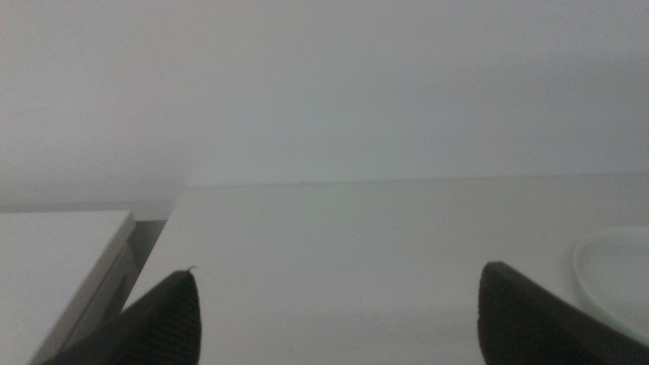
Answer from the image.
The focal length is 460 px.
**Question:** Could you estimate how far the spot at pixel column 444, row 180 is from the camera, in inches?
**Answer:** Approx. 25.7 inches

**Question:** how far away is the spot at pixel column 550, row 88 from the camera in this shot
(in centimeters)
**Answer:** Approx. 60.4 centimeters

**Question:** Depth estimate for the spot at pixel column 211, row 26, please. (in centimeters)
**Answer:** Approx. 56.6 centimeters

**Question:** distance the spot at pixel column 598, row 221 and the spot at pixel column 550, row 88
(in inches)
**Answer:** Approx. 7.1 inches

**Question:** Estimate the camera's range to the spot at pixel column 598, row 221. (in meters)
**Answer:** Approx. 0.551 meters

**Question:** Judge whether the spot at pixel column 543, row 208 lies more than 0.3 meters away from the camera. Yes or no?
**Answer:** Yes

